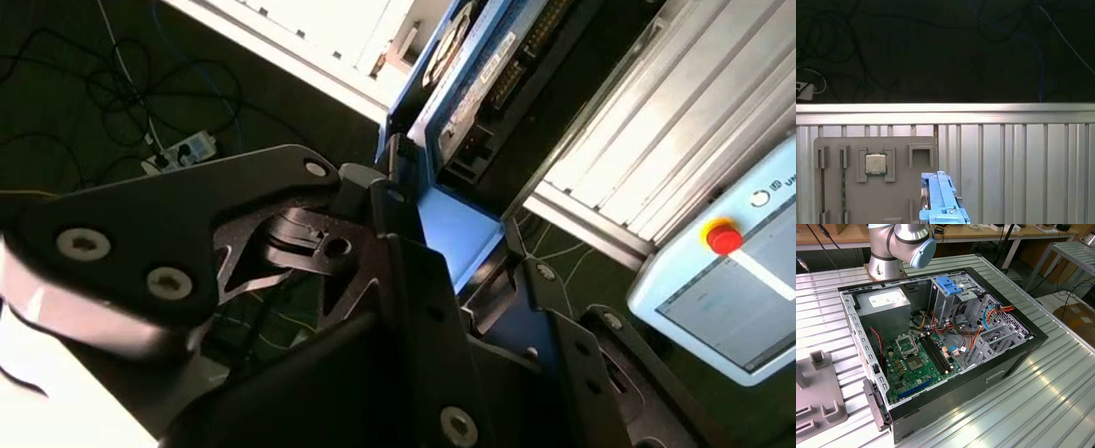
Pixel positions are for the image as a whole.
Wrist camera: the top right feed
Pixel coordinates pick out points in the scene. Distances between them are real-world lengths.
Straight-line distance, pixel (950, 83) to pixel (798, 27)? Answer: 0.72 meters.
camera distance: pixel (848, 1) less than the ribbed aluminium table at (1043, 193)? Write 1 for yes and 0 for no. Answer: 0
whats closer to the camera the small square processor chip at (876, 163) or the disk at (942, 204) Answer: The disk.
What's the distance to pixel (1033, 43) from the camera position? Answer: 1.41 meters.
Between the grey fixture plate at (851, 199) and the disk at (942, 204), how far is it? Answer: 0.37 meters.
